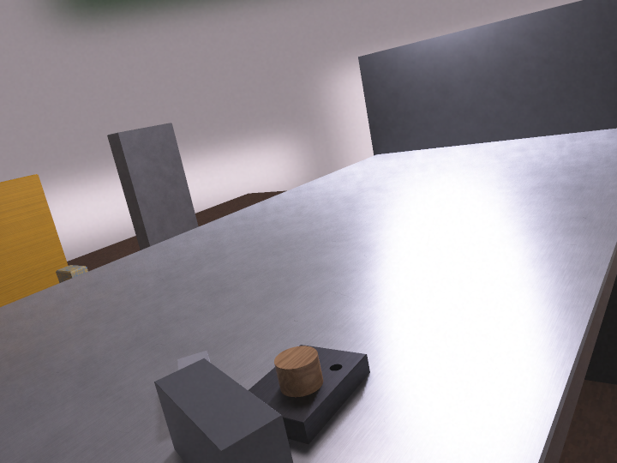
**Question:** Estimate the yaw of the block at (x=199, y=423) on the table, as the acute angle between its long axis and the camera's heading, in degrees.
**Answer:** 33 deg

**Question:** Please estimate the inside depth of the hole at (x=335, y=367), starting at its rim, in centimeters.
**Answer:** 0.5 cm

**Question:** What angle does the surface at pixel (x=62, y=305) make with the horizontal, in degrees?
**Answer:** 0 deg

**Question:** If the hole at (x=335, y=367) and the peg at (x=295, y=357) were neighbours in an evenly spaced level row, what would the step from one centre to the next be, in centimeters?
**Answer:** 3.1 cm

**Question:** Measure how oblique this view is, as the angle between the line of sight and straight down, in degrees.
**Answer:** 76 deg

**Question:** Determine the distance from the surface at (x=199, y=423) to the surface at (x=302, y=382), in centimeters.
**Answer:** 9.4 cm

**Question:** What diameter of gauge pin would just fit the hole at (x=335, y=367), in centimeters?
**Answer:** 1.0 cm

